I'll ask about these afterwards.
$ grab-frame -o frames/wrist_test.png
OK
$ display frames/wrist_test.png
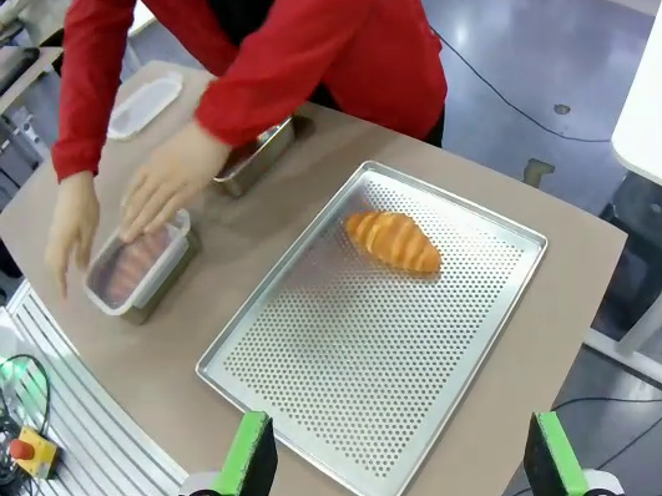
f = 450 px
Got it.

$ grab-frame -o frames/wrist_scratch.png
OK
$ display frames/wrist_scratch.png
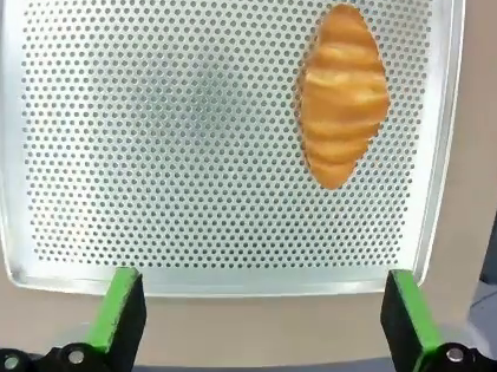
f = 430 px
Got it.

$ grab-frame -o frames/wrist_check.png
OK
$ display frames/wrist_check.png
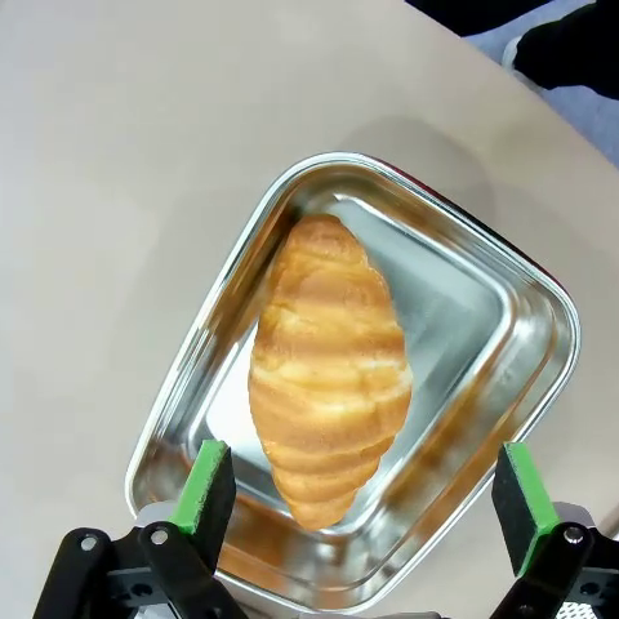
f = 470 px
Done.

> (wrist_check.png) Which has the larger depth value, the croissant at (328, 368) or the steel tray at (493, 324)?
The steel tray
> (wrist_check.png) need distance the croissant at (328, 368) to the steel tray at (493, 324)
~84 millimeters
